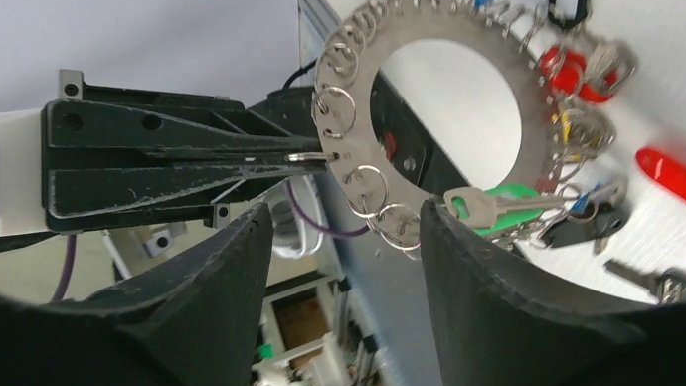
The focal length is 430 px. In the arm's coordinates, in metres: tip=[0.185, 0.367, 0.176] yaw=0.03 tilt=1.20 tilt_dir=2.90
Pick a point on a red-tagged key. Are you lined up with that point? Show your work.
Red-tagged key: at (672, 174)
Going straight down, the gripper lands at: (663, 117)
Offset right in the picture: about 0.017 m
Offset up in the picture: about -0.020 m
Picture right, in the arm's axes = (cos(yaw), sin(yaw)) = (cos(0.03), sin(0.03)) = (1.000, 0.030)
Picture up, in the arm's axes = (-sin(yaw), cos(yaw)) = (-0.030, 1.000)
Move = offset right * picture right + offset up * picture up = 0.017 * (1.000, 0.030) + (-0.020) * (-0.030, 1.000) = (0.018, -0.019) m
Target = tip + move = (0.185, 0.367) + (0.018, -0.019) = (0.203, 0.348) m
Distance to move = sqrt(0.018^2 + (-0.019)^2) = 0.026 m
Lined up (within 0.02 m)? 0.026 >= 0.02, so no
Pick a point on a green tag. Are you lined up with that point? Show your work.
Green tag: at (514, 191)
Going straight down, the gripper lands at: (663, 117)
Offset right in the picture: about -0.014 m
Offset up in the picture: about -0.035 m
Picture right, in the arm's axes = (cos(yaw), sin(yaw)) = (cos(0.03), sin(0.03)) = (1.000, 0.030)
Picture up, in the arm's axes = (-sin(yaw), cos(yaw)) = (-0.030, 1.000)
Move = offset right * picture right + offset up * picture up = -0.014 * (1.000, 0.030) + (-0.035) * (-0.030, 1.000) = (-0.013, -0.035) m
Target = tip + move = (0.185, 0.367) + (-0.013, -0.035) = (0.172, 0.332) m
Distance to move = sqrt((-0.013)^2 + (-0.035)^2) = 0.037 m
Lined up (within 0.02 m)? 0.037 >= 0.02, so no
